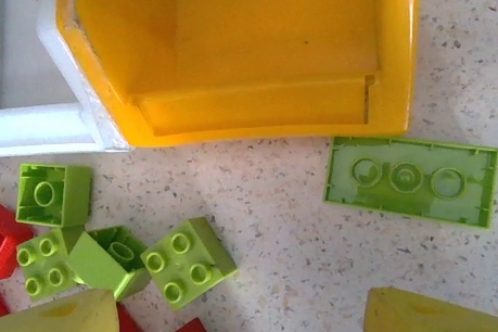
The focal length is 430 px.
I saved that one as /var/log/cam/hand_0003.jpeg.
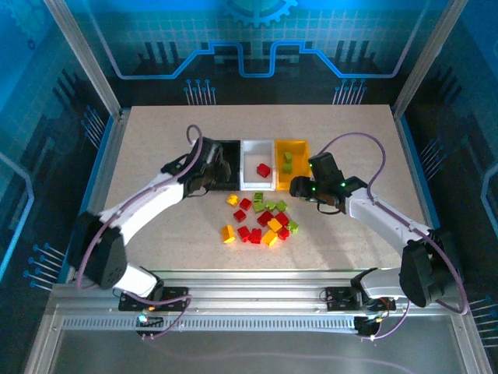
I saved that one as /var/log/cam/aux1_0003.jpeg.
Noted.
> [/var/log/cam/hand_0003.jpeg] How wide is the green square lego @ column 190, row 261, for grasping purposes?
36 mm
